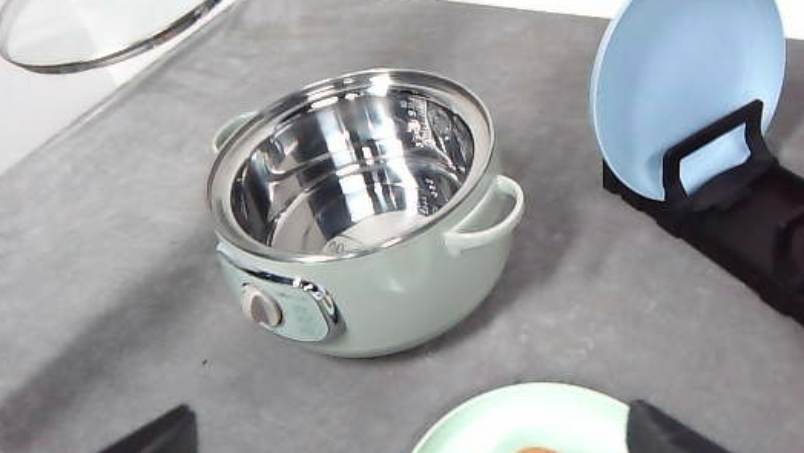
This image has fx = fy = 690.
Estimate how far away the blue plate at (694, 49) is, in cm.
60.2
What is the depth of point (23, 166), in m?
0.902
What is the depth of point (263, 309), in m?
0.525
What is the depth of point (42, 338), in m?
0.678
